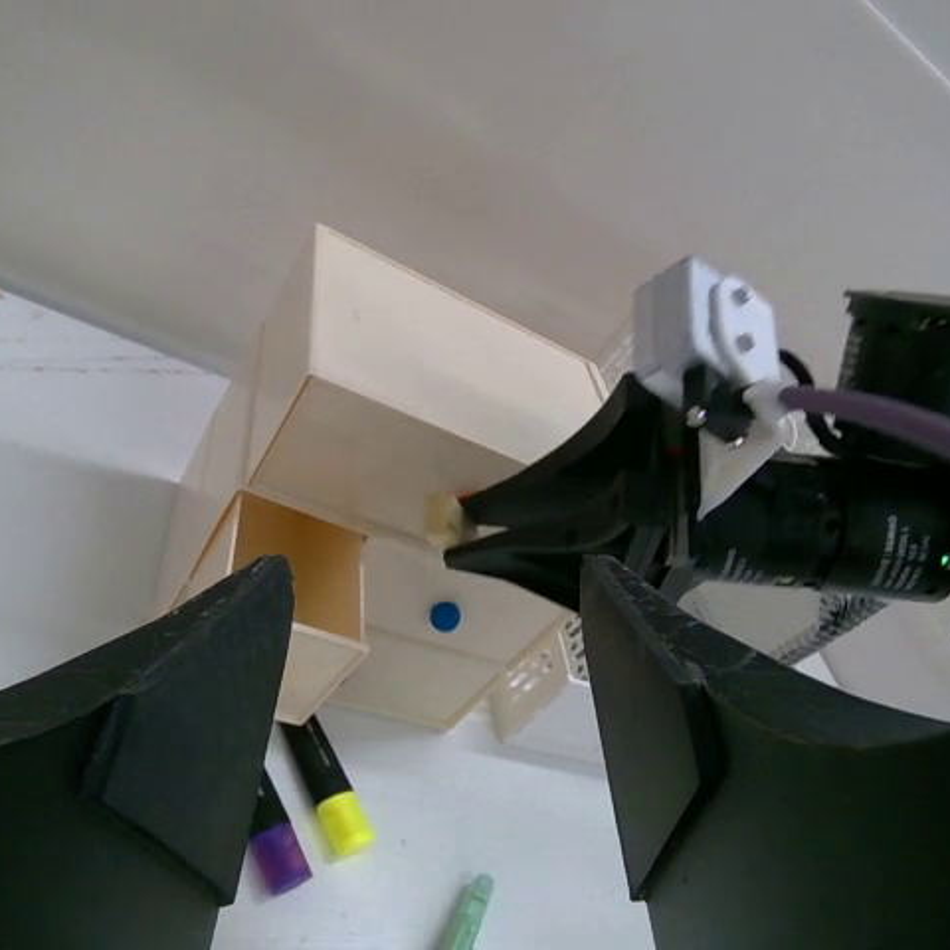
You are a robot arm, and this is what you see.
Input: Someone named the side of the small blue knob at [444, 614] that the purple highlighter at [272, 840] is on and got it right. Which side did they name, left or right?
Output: left
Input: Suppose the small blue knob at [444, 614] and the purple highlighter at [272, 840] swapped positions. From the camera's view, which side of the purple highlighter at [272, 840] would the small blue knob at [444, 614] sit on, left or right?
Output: left
